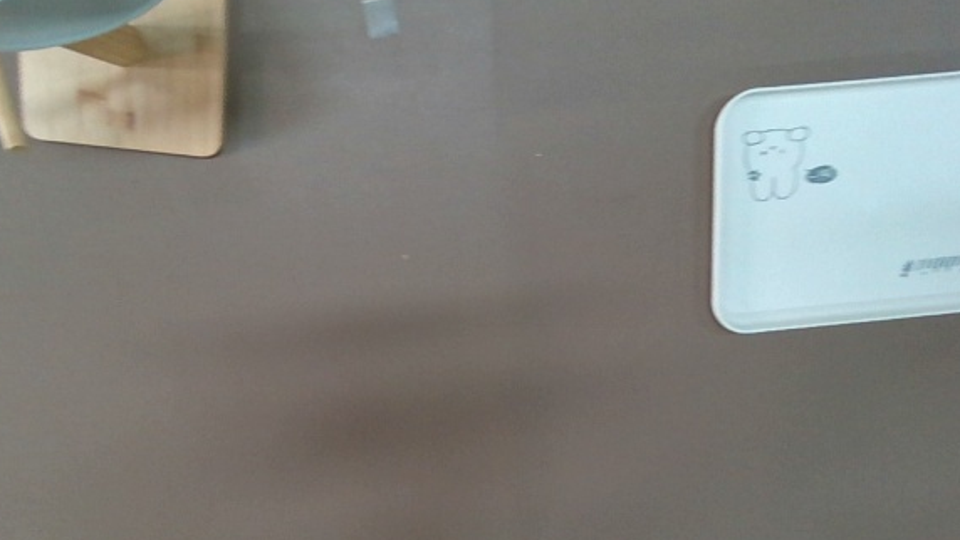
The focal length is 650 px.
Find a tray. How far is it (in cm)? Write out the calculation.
Location: (840, 175)
Edge pixels: (839, 83), (839, 322)
Apparent size = 322 − 83 = 239 px
Real size ≈ 21.9 cm
Depth = focal length × real size ÷ apparent size = 650 × 21.9 ÷ 239 = 59.6 cm
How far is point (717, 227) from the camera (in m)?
0.590
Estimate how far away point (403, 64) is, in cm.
54.3
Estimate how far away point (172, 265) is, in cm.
57.5
